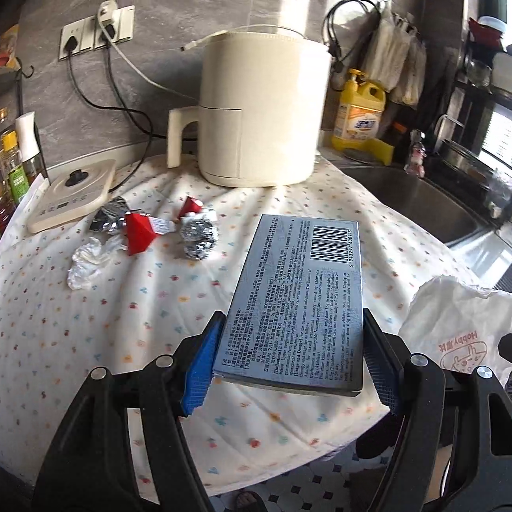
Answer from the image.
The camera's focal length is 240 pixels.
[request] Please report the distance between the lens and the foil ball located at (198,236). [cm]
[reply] 24.0 cm
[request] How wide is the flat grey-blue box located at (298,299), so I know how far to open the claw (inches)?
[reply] 2.4 in
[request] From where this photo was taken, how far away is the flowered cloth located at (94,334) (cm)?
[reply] 16.0 cm
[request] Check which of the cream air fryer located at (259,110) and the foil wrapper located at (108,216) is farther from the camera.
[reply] The cream air fryer
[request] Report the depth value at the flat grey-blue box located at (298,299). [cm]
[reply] 11.2 cm
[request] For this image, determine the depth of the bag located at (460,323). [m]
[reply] 0.144 m
